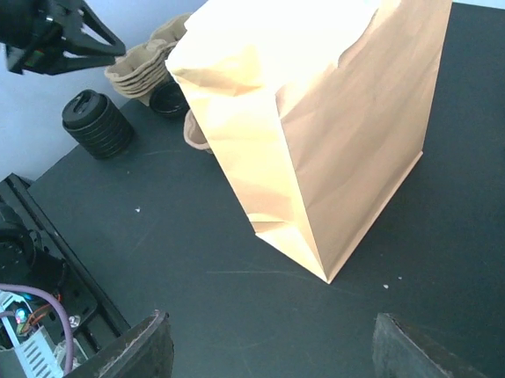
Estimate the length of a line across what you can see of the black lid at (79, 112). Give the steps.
True size ≈ 7.7 cm
Edge pixels: (65, 125), (101, 94)
Apparent size = √((101 - 65)² + (125 - 94)²) = 48 px
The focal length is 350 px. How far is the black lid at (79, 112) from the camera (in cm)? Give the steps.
Distance from the camera = focal length · true size / apparent size = 350 · 7.7 / 48 = 56.1 cm
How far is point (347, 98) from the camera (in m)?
0.20
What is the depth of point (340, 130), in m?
0.22
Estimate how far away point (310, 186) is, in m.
0.23
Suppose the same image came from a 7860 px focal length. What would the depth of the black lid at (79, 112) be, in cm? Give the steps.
Distance from the camera = focal length · true size / apparent size = 7860 · 7.7 / 48 = 1260.9 cm
